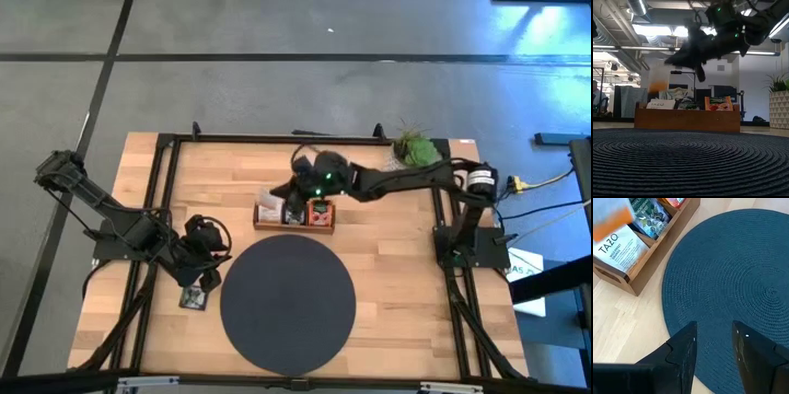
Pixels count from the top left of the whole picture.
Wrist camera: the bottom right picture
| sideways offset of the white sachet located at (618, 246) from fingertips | 11.7 centimetres to the left |
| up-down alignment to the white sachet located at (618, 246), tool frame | 3.9 centimetres up |
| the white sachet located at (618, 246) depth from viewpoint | 24.9 centimetres |
